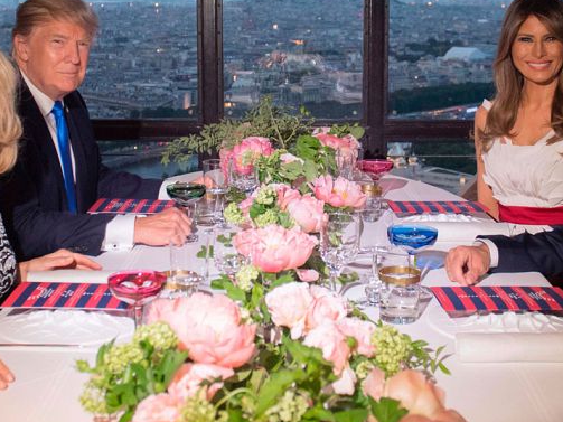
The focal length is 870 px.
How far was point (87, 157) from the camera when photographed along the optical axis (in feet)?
11.6

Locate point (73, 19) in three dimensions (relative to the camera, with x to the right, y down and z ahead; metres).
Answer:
(-0.77, -0.71, 3.23)

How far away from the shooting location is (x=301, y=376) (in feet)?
3.36

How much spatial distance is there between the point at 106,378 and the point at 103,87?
442 cm

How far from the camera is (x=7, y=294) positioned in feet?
7.70

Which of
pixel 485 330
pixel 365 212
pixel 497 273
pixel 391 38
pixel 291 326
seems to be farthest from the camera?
pixel 391 38

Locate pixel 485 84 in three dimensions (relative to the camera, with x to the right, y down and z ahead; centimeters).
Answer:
(123, -76, 518)

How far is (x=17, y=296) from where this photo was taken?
207cm

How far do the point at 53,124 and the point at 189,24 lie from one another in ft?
6.68

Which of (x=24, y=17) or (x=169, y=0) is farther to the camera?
(x=169, y=0)

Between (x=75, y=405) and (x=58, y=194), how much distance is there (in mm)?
1698

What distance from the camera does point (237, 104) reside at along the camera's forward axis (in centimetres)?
522

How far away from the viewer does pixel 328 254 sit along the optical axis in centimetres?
206

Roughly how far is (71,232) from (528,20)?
1956mm

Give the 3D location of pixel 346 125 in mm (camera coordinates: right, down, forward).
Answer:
(266, -348, 3531)

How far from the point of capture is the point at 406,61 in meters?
5.15

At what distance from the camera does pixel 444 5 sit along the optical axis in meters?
5.08

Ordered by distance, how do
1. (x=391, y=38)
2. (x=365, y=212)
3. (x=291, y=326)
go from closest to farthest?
(x=291, y=326) < (x=365, y=212) < (x=391, y=38)

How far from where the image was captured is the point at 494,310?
195cm

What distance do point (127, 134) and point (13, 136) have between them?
2910 mm

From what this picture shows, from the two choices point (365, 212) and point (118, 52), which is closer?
point (365, 212)

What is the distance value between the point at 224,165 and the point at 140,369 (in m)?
2.22

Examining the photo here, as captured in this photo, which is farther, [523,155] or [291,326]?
[523,155]
